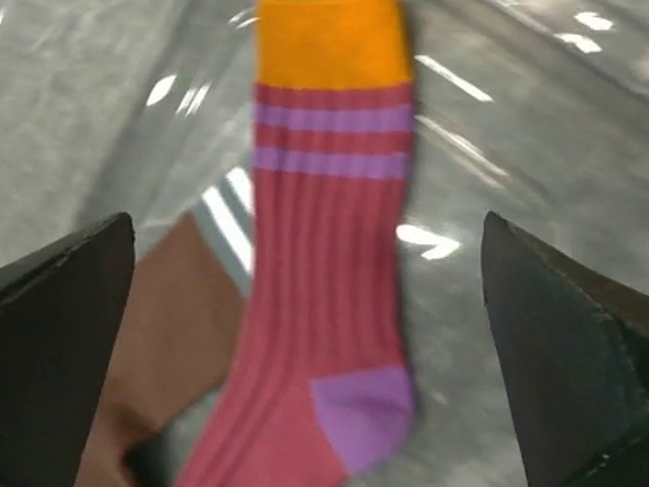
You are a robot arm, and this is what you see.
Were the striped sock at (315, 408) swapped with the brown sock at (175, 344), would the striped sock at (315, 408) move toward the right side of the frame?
No.
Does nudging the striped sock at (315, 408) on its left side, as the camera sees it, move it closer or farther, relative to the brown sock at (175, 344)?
Farther.
